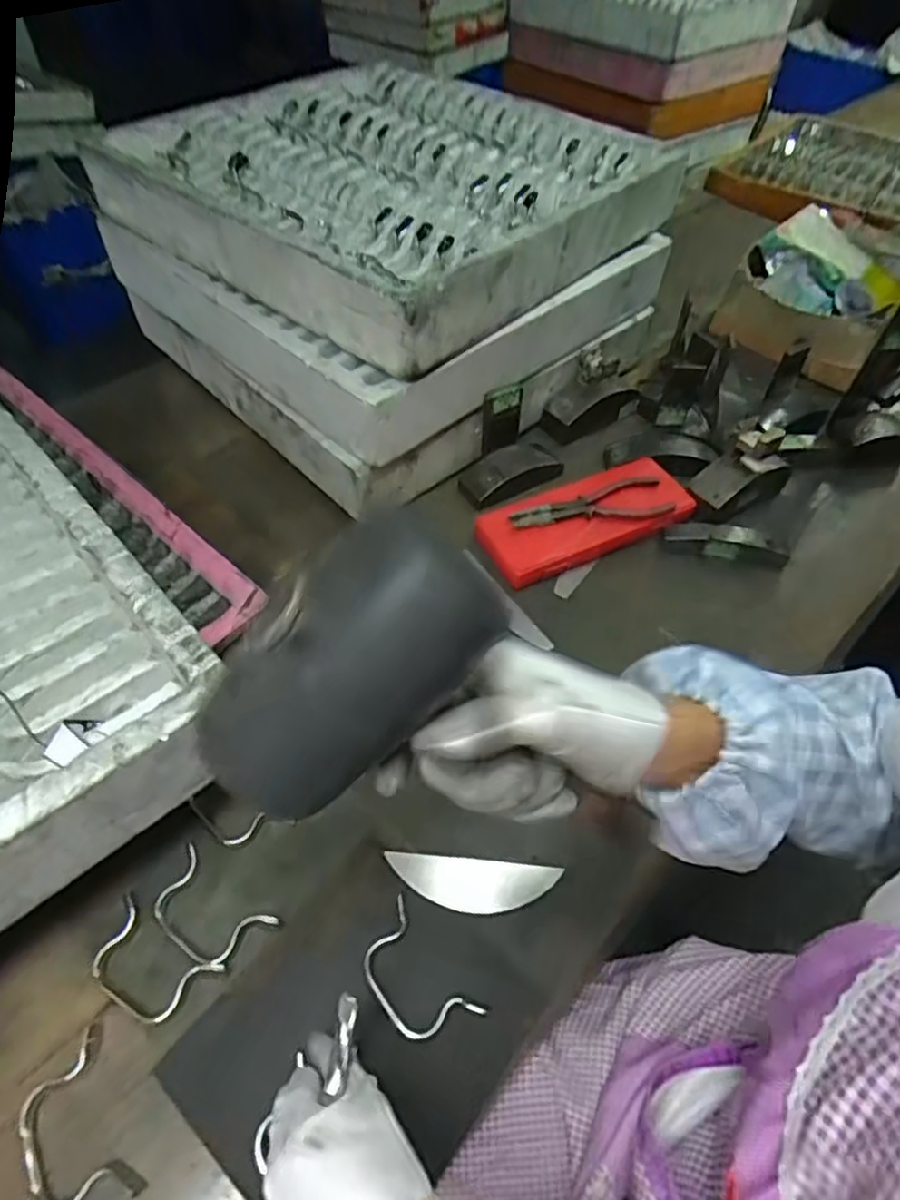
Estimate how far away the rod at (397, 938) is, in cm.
45.4
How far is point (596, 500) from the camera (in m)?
0.719
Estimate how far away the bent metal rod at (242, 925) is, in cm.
47.6
